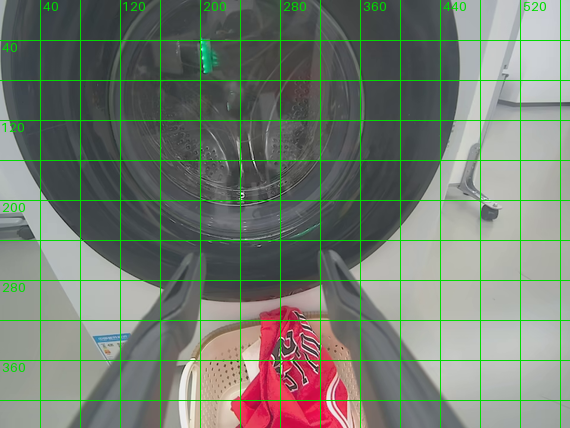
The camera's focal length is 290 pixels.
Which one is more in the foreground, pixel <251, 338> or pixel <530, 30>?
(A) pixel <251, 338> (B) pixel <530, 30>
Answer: A
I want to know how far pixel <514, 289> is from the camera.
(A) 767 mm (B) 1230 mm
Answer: A
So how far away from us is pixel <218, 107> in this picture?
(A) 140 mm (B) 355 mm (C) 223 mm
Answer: B
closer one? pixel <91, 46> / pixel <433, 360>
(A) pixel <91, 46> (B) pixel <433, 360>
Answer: A
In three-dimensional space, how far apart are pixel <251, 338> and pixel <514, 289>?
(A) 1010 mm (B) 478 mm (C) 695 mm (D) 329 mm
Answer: C
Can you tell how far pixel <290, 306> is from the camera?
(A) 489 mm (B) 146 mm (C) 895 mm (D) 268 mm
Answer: A
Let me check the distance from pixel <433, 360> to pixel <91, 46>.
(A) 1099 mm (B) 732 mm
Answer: B
